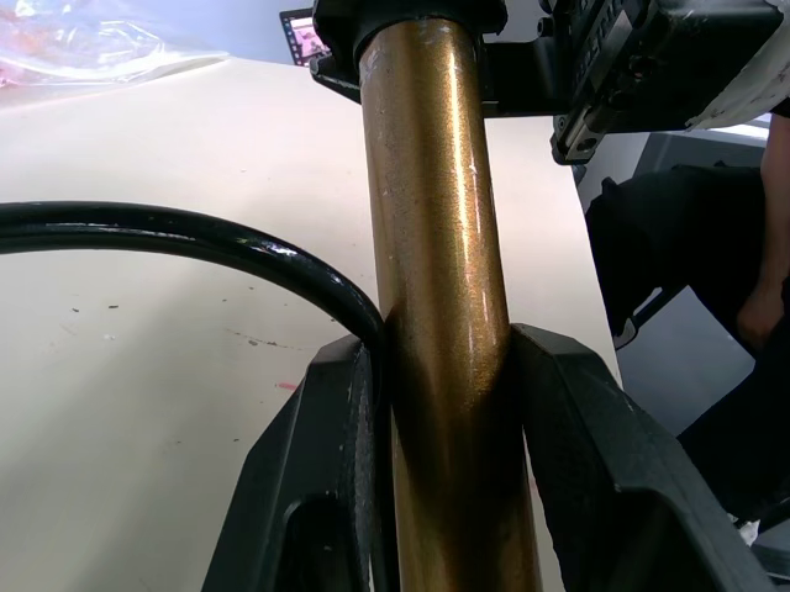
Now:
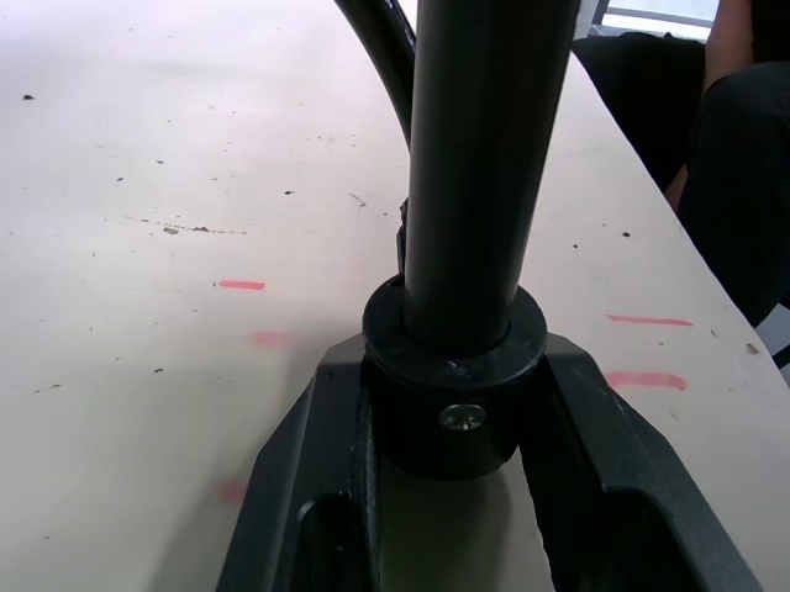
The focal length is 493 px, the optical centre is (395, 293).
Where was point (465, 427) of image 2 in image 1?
moved
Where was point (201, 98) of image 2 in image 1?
hidden
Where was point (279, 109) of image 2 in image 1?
hidden
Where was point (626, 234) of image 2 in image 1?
hidden
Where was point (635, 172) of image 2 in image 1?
[596, 344]
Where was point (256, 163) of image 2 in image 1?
[314, 319]
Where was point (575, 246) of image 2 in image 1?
hidden
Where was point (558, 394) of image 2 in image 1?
on the gripper
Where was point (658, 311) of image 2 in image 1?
hidden
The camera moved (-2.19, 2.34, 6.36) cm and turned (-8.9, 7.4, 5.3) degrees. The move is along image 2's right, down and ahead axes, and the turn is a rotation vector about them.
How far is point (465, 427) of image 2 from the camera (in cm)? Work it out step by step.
Match in image 1: it moved, so can't triangulate
Estimated depth ≈ 7.0 cm
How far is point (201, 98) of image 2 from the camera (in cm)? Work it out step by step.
Match in image 1: hidden, so can't triangulate
Estimated depth ≈ 18.2 cm
